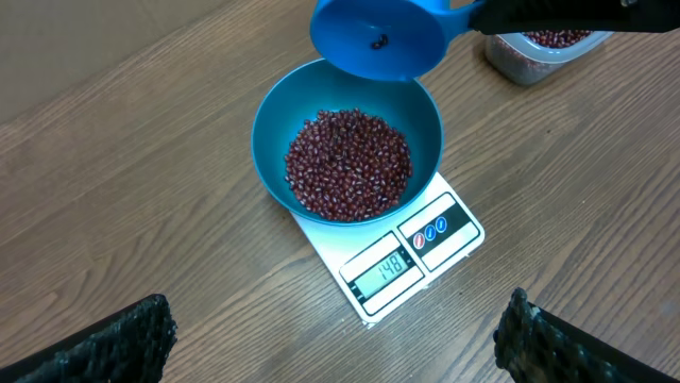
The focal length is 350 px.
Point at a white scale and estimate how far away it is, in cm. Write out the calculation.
Position in the image: (386, 255)
Endpoints: (330, 271), (451, 188)
Size in the image = sqrt((451 - 330)^2 + (271 - 188)^2) = 147 px
Real size: about 15.1 cm
Depth = focal length * real size / size in the image = 350 * 15.1 / 147 = 36.0 cm
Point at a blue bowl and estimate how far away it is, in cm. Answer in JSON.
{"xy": [317, 88], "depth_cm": 35.1}
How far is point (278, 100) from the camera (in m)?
0.330
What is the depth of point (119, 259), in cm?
37.6
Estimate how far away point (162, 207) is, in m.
0.396
